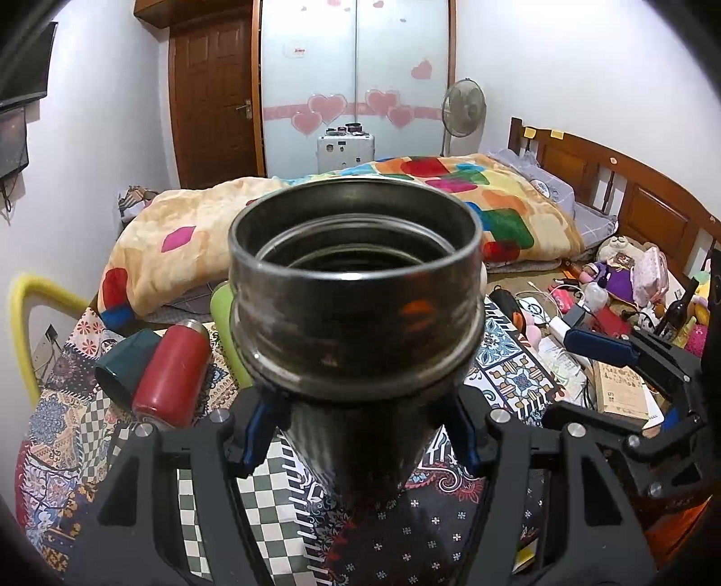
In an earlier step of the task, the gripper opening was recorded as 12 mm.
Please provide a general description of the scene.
A shiny metallic, cup-like object is held upright between dark gripper fingers above a surface covered with a patchwork-patterned cloth. Other containers lie to the left, and an assortment of toys and small items is piled to the right. Behind them are a bed with a colorful blanket, a standing fan, a brown door and a wardrobe decorated with pink hearts.
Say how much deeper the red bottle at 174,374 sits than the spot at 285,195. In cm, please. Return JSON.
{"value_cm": 11.5}
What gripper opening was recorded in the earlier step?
The recorded gripper opening was 12 mm.
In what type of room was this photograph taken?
A bedroom.
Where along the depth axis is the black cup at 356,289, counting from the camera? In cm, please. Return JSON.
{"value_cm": 4.8}
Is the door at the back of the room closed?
Yes, it is closed.
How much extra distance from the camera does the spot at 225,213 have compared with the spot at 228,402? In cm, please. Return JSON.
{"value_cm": 33.9}
